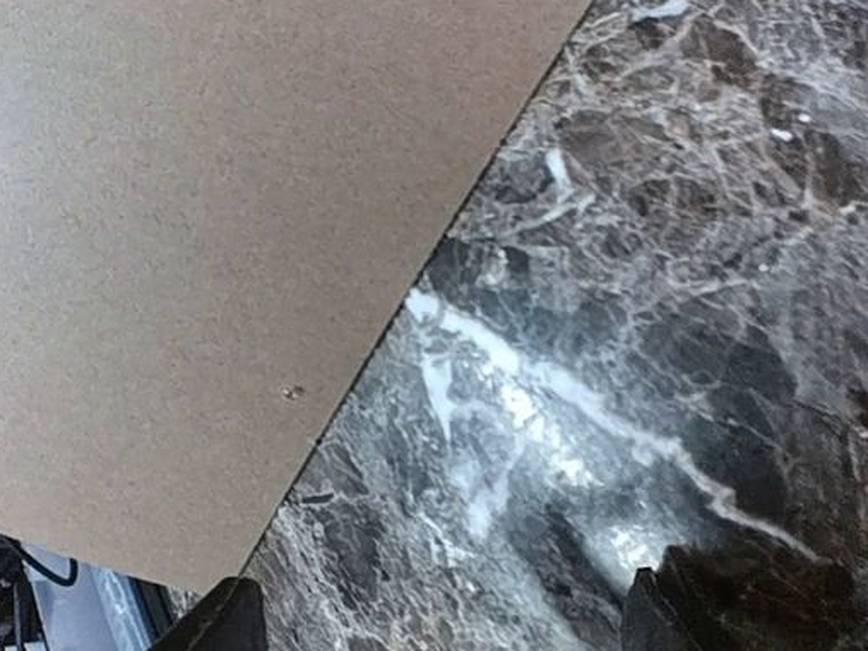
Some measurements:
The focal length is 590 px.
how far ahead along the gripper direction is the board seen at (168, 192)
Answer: 0.06 m
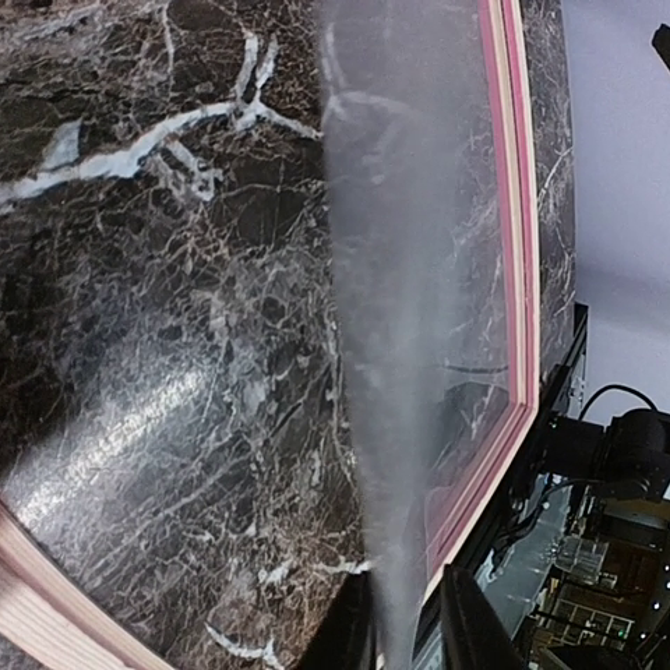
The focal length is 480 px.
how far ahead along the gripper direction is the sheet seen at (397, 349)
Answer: 0.14 m
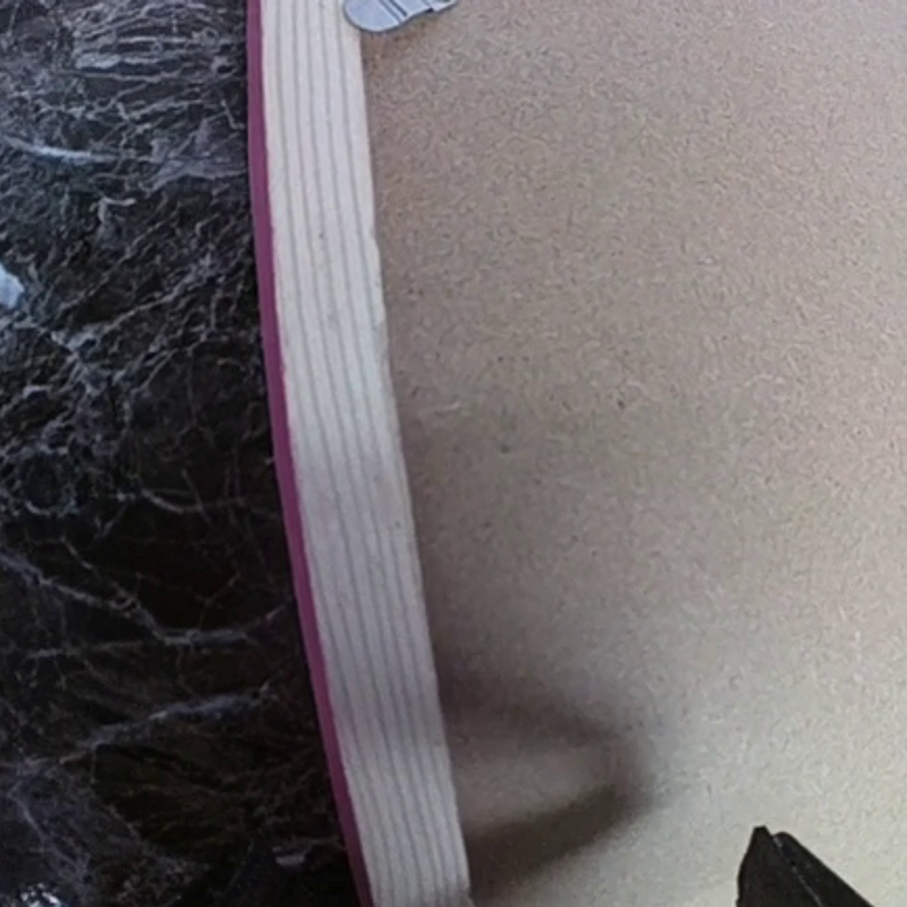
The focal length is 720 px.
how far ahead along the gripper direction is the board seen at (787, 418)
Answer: 0.06 m
